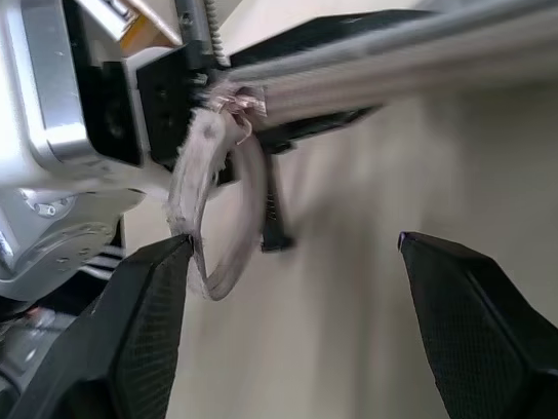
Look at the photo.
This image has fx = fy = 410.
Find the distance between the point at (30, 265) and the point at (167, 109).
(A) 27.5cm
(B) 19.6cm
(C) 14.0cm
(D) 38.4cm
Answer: (C)
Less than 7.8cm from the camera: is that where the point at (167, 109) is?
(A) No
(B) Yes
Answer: (A)
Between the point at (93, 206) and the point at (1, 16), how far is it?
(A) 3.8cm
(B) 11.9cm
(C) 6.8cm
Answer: (B)
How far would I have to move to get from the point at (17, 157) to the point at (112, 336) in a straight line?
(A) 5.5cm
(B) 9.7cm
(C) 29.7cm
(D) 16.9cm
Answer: (A)
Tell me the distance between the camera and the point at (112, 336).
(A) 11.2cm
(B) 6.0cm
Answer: (B)
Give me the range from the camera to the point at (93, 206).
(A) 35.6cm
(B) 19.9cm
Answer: (B)
